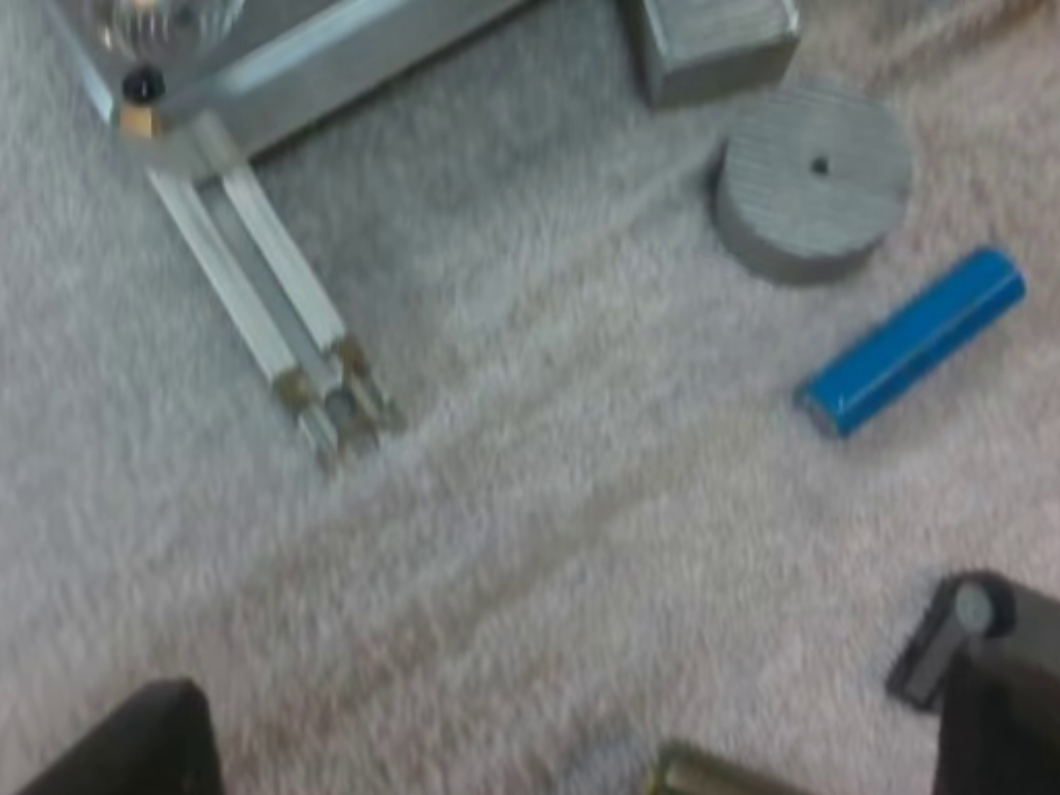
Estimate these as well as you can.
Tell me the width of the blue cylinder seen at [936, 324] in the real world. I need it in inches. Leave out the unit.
0.7
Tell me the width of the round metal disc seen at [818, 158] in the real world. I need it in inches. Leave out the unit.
1.9
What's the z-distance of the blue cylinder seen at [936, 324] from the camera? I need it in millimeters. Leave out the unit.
338
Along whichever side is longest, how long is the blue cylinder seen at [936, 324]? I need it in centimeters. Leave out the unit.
6.8
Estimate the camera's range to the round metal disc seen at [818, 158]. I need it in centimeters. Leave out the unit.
33.6
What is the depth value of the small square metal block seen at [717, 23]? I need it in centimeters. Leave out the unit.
34.5
